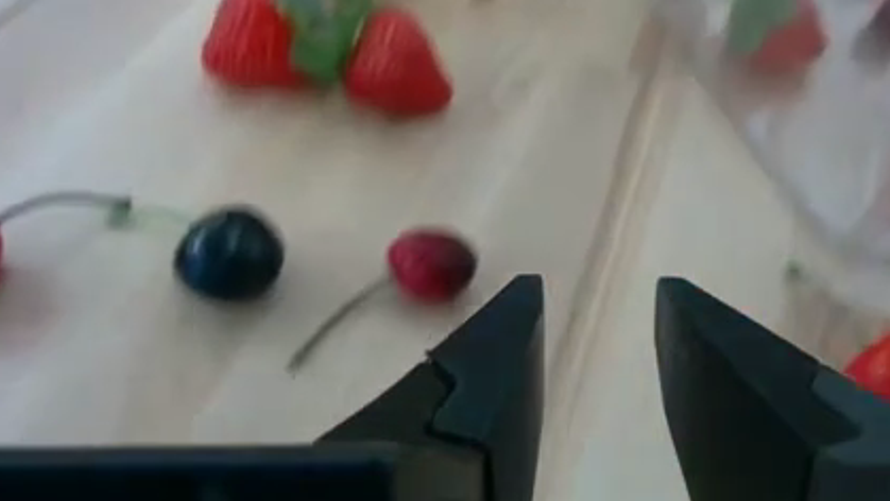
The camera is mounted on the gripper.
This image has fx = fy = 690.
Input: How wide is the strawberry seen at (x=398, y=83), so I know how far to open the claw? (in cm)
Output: 3.1 cm.
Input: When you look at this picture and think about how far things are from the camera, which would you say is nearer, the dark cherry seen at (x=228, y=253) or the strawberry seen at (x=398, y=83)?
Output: The dark cherry.
